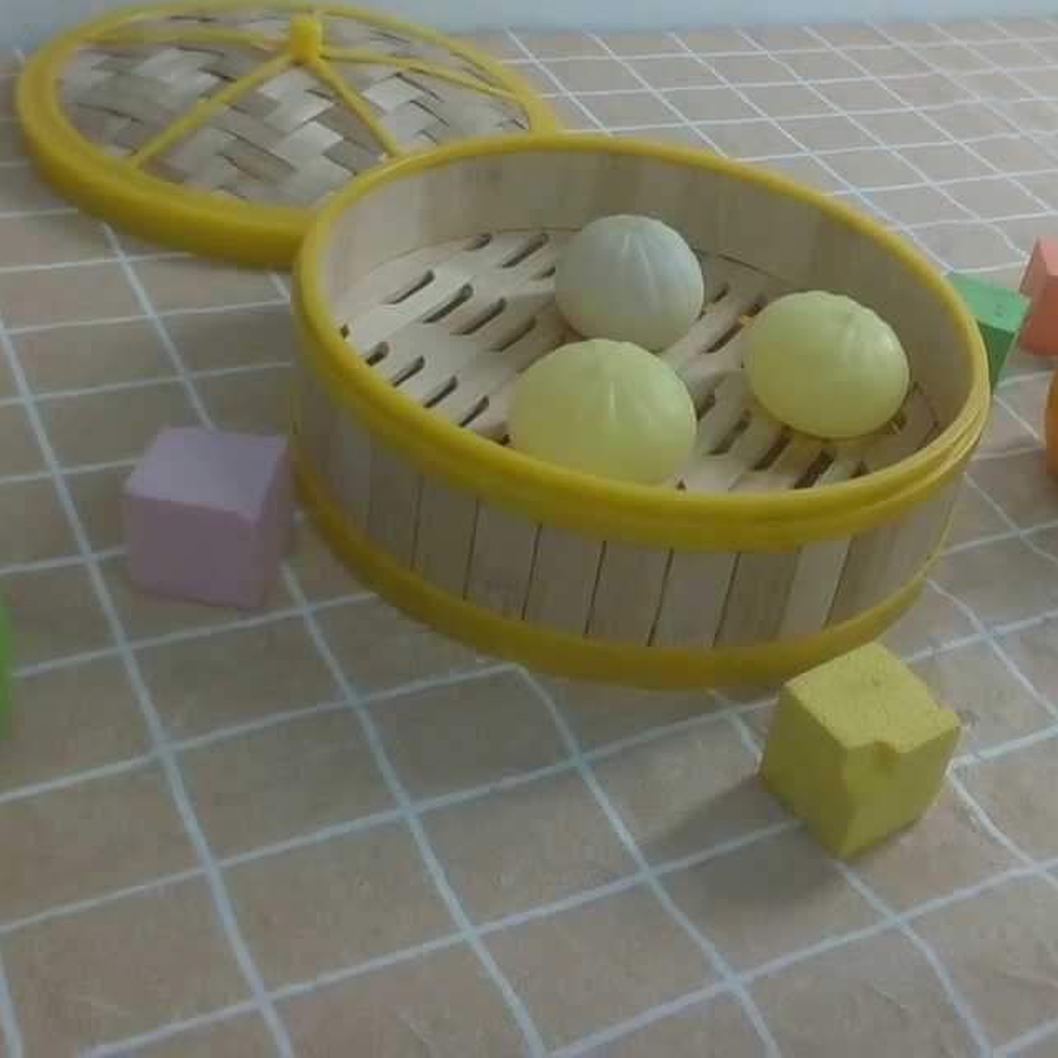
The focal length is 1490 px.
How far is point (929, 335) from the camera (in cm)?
50.7
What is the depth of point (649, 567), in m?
0.399
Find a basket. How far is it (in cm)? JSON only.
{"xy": [717, 579], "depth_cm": 40.5}
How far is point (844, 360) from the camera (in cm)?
47.5
